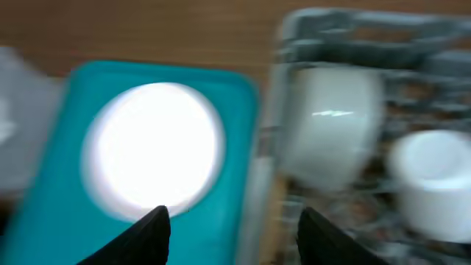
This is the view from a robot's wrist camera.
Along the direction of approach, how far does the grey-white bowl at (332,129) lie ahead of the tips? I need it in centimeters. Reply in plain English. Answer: Along where the gripper points, the separation between its tips and the grey-white bowl at (332,129) is 8.5cm.
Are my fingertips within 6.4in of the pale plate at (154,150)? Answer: No
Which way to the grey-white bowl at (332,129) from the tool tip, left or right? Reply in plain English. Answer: In this image, the grey-white bowl at (332,129) sits on the gripper's right.
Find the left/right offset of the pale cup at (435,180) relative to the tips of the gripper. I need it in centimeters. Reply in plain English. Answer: The lateral move that lines the hand up with the pale cup at (435,180) is 15.2cm to the right.
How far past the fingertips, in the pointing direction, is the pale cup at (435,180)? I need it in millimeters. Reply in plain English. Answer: The gripper's remaining advance to be level with the pale cup at (435,180) is 76mm.
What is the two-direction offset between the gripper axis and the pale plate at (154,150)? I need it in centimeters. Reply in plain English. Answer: Aligning the claw with the pale plate at (154,150) in the gripper's frame takes 11.1cm to the left and 8.9cm down.
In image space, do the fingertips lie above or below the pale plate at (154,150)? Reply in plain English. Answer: The fingertips appear below the pale plate at (154,150) in the photo.
